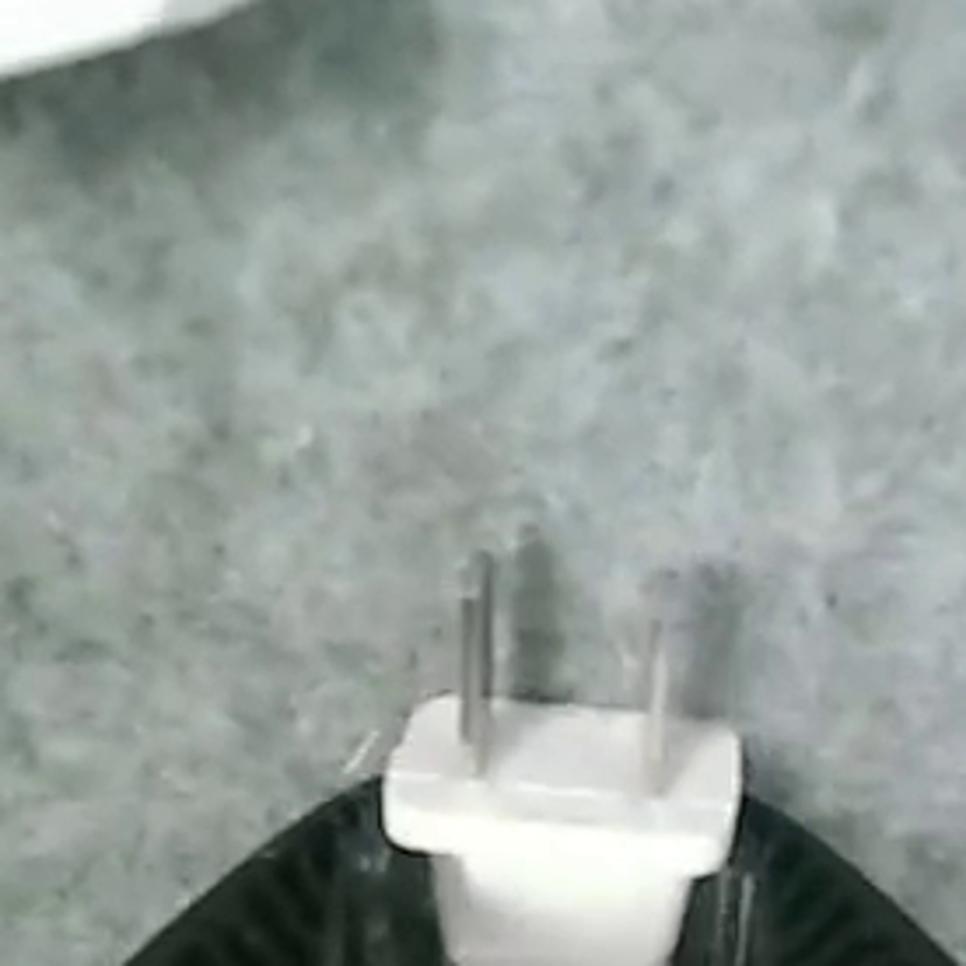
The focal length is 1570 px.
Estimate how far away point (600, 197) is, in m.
0.099
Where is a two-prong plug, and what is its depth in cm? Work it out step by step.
Location: (558, 789)
Edges: (392, 841), (668, 952)
Size in pixels = sqrt((668 - 392)^2 + (952 - 841)^2) = 297 px
Real size: about 2.1 cm
Distance from the camera = focal length * real size / size in pixels = 1570 * 2.1 / 297 = 11.1 cm
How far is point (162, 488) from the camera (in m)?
0.109
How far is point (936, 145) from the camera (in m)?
0.097
